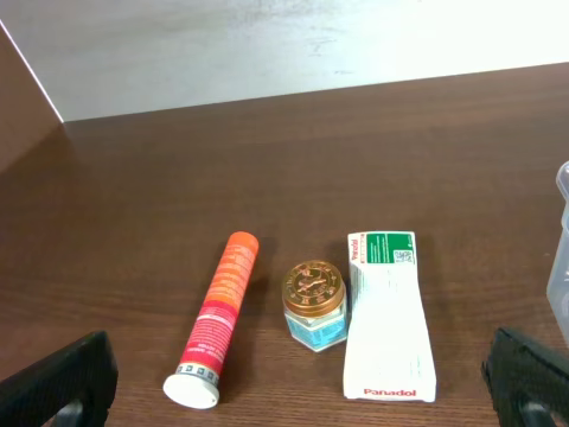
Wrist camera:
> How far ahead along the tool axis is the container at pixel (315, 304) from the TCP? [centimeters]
11.6 centimetres
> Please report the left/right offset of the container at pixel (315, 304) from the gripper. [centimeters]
right by 0.8 centimetres
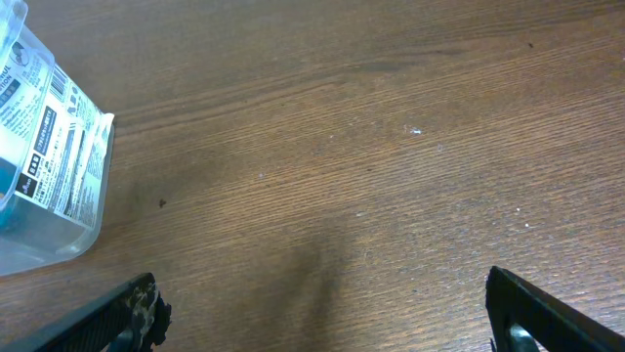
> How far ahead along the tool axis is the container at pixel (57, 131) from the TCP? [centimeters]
10.1 centimetres
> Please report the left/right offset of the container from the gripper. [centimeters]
left by 14.5 centimetres
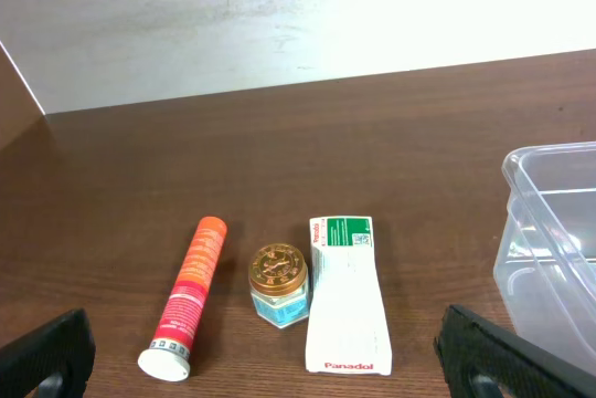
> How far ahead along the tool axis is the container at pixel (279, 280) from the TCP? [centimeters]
11.9 centimetres
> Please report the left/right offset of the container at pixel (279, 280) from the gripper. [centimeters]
right by 0.8 centimetres
